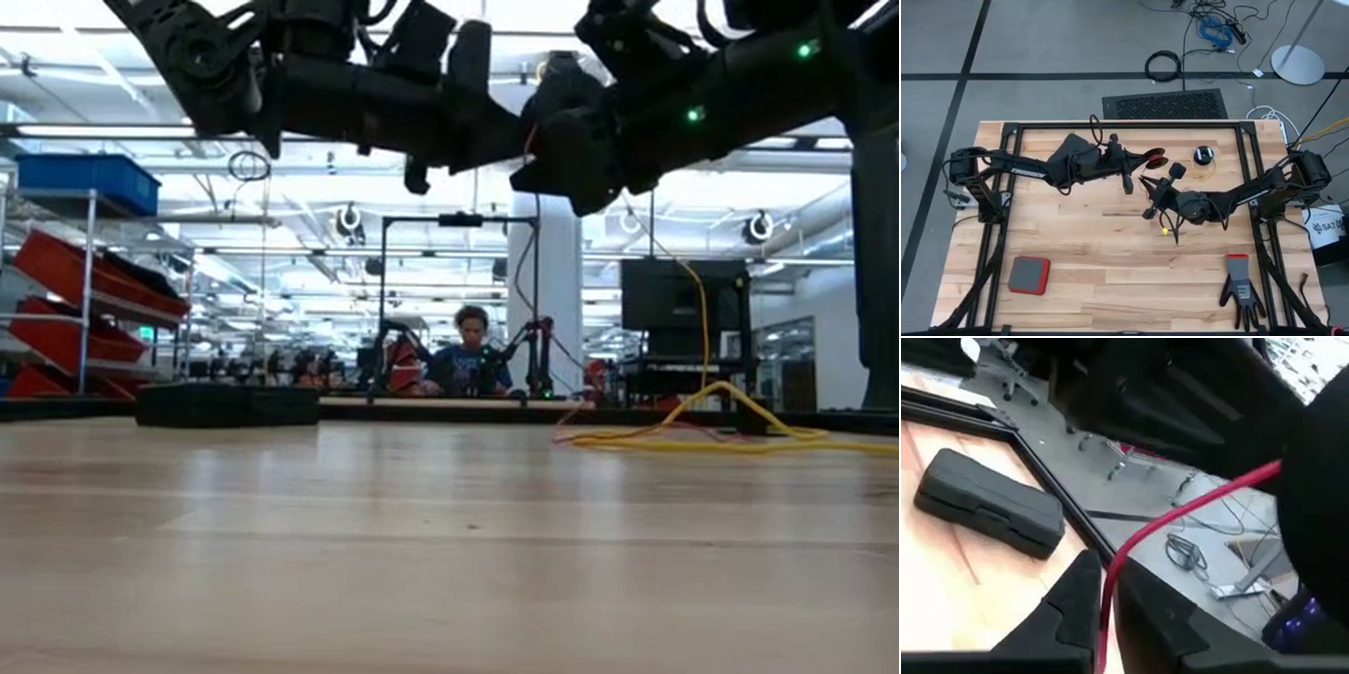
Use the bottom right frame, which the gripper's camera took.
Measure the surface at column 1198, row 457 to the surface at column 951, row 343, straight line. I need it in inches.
Around 2.8 in.
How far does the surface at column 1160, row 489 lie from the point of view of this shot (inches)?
143.7 in.
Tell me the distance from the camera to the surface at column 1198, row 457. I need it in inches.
Roughly 4.6 in.
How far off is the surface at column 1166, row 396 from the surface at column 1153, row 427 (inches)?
They're about 0.4 in apart.
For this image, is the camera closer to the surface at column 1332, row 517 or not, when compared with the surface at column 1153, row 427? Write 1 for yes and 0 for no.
1
